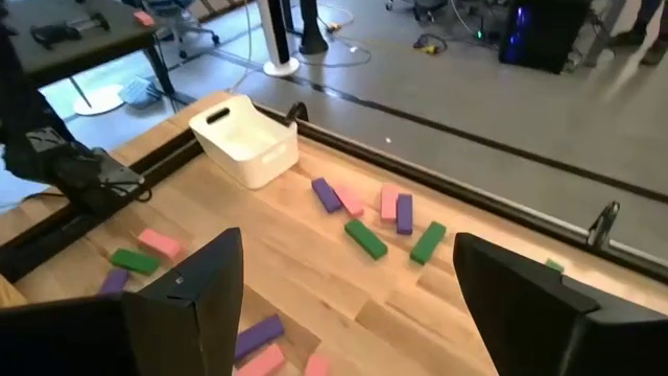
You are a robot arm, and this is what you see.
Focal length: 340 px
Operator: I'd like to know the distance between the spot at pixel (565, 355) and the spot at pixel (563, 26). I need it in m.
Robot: 2.97 m
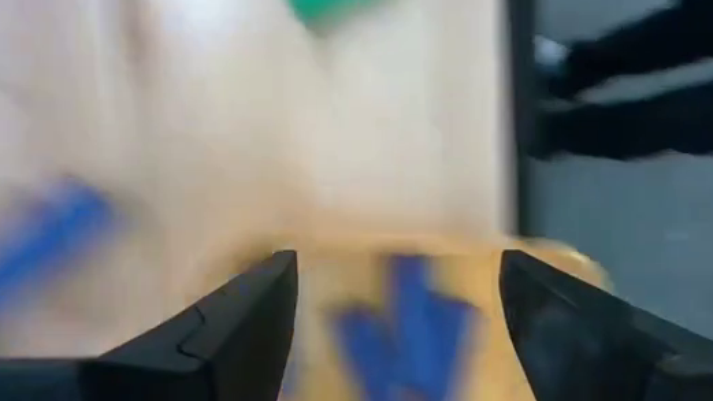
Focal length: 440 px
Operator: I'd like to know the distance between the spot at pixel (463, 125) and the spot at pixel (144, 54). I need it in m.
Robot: 0.19 m
